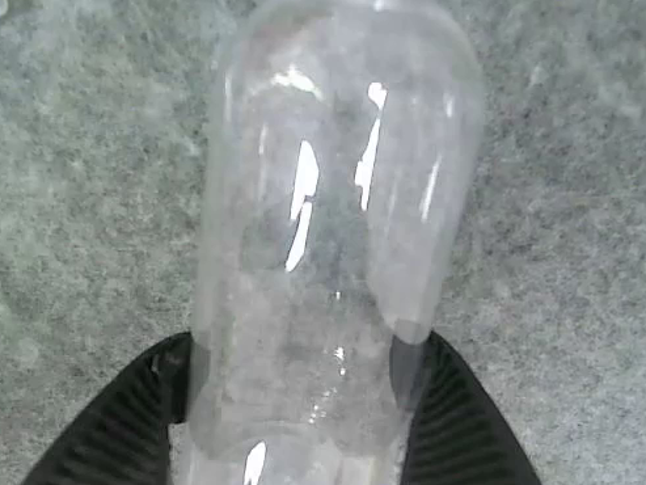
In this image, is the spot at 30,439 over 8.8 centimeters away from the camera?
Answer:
Yes
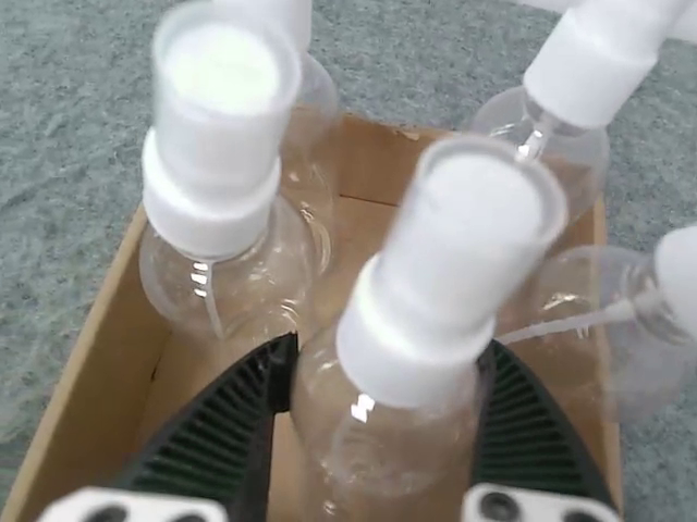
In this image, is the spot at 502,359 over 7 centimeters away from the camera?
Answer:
Yes
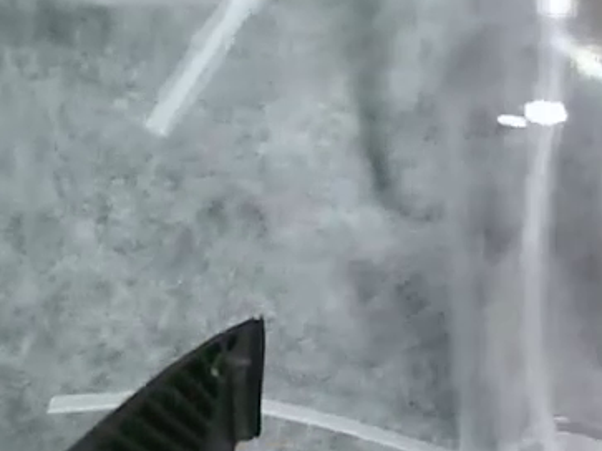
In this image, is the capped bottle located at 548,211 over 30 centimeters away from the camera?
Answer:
No
